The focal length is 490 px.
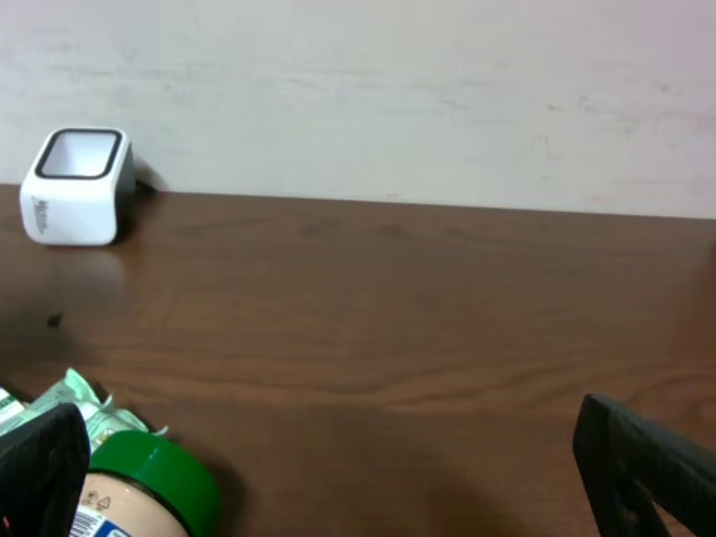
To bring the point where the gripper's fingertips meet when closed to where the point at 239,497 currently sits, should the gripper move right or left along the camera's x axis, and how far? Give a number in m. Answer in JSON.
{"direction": "left", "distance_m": 0.057}

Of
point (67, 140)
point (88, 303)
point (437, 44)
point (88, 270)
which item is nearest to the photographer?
point (88, 303)

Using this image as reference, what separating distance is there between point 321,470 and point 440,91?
0.429m

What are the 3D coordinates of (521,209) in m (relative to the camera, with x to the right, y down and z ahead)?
(0.206, -0.075, 0.630)

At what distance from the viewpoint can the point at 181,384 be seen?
32.2 cm

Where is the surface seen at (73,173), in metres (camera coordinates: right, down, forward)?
(-0.276, -0.092, 0.449)

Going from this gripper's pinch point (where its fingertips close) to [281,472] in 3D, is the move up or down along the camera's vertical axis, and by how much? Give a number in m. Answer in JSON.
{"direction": "down", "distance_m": 0.082}

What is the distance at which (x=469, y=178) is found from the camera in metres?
0.601

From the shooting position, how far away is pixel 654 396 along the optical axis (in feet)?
1.178

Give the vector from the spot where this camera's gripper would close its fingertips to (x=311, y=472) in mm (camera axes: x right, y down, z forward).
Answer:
(-20, 82, 181)

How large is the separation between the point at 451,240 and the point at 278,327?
0.786 ft

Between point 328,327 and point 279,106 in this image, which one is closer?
point 328,327

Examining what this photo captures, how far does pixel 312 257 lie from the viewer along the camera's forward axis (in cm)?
48.3

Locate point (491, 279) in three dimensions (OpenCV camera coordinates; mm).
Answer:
(127, 11, 477)

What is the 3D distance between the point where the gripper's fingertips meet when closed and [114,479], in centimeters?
14.1

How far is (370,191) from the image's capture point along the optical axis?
602mm

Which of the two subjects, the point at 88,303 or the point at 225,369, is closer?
the point at 225,369

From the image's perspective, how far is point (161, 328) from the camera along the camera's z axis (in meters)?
0.367

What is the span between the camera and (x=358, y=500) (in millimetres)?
265

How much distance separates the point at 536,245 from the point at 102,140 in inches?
18.76

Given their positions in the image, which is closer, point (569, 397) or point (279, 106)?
point (569, 397)

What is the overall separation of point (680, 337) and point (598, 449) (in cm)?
40.3

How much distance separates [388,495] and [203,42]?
1.543ft

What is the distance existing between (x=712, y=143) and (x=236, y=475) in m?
0.648

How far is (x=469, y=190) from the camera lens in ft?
2.000

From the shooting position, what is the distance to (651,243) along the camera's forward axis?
22.80 inches

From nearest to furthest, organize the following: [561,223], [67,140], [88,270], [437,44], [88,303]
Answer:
[88,303]
[88,270]
[67,140]
[437,44]
[561,223]
